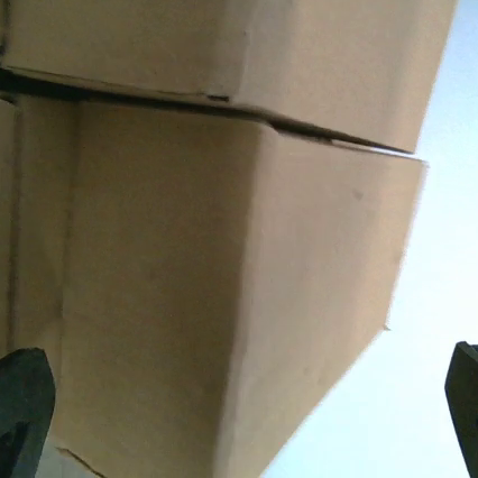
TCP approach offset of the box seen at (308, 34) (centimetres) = 1.4
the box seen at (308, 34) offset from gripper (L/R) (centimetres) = 1.0 right
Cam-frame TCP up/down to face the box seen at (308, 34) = up
